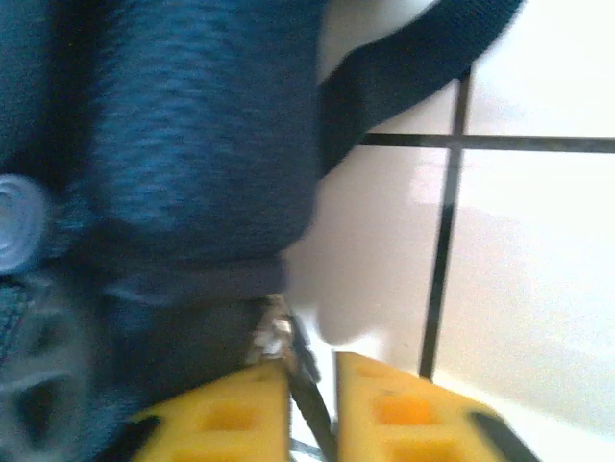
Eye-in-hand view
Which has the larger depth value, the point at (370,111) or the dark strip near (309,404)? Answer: the point at (370,111)
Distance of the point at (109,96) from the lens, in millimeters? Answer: 61 millimeters
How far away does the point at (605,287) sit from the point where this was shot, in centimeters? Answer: 9.0 centimeters
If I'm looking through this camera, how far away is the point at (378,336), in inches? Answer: 4.4 inches
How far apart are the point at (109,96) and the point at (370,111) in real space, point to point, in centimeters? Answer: 7.4 centimeters
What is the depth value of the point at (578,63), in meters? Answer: 0.095 meters
